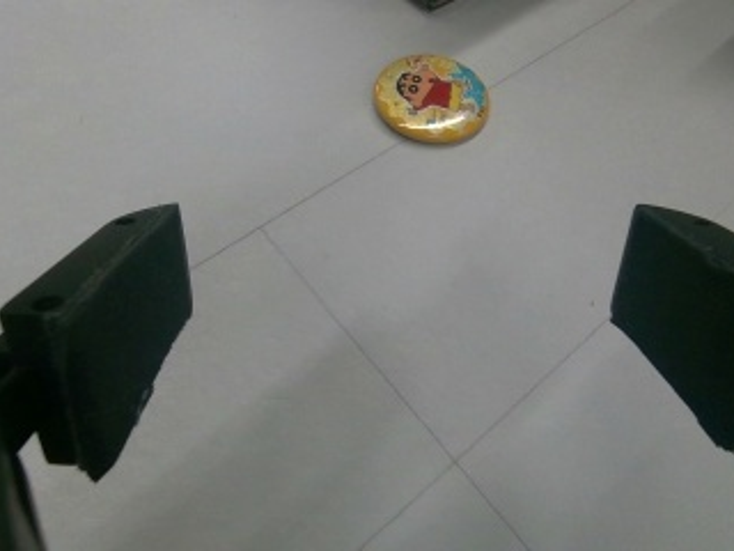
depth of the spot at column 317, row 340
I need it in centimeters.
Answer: 14.3
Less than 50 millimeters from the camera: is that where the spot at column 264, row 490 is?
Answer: No
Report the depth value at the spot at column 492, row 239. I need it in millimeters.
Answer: 161
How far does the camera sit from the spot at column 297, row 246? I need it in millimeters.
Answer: 158
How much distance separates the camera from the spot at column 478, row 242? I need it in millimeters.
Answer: 161
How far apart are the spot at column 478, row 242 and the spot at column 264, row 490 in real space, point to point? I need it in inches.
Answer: 3.8
